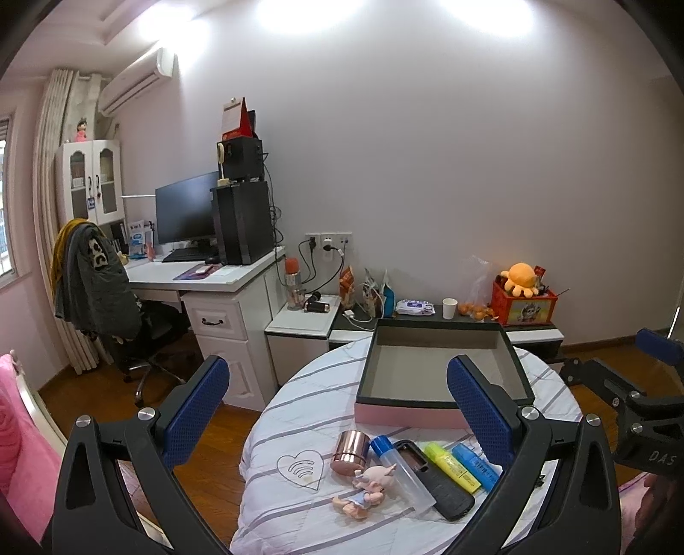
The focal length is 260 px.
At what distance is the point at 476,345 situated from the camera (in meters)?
0.497

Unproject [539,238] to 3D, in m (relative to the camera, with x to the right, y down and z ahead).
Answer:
(1.093, -0.230, 1.088)

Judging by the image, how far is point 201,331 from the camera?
1.040 meters

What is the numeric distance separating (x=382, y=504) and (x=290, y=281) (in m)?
1.117

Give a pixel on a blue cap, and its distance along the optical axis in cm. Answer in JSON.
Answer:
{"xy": [381, 445], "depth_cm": 28.8}

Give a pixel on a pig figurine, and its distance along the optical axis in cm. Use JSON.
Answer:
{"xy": [367, 487], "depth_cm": 23.0}

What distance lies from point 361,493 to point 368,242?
46.35 inches

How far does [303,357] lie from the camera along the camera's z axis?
3.852 ft

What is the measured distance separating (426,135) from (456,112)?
211 millimetres

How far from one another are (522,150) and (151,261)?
2.239 meters

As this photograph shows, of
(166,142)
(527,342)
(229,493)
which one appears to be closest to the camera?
(229,493)

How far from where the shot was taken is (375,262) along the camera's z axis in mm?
1337

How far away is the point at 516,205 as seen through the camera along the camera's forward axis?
1.072 metres

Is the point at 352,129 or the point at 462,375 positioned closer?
the point at 462,375

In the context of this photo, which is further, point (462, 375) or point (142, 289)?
point (142, 289)

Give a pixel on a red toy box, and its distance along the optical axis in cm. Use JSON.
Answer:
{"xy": [523, 305], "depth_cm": 101.7}

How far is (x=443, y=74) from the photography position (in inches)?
36.31

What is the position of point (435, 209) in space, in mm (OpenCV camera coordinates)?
(485, -346, 1180)

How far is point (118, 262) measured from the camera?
0.885m

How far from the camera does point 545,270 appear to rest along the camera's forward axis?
3.682 ft

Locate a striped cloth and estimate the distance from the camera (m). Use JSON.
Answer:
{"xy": [299, 410], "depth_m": 0.390}

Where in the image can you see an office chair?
[107,294]

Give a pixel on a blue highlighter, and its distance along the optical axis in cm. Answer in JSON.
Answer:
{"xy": [475, 465], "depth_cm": 24.2}
